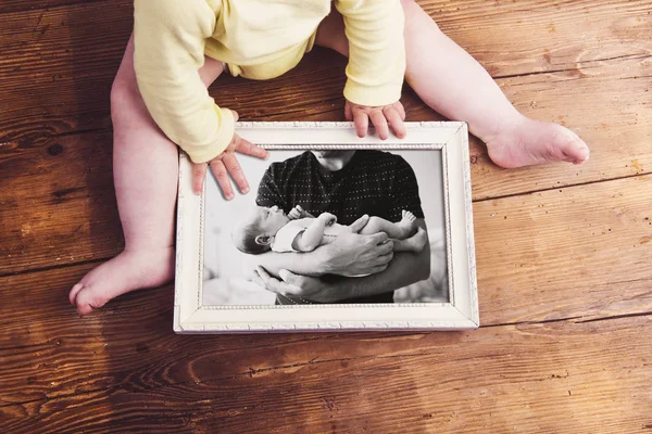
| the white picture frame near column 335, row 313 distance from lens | 93 cm |
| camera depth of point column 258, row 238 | 94 cm |
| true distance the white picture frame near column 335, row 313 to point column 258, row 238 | 11 cm |
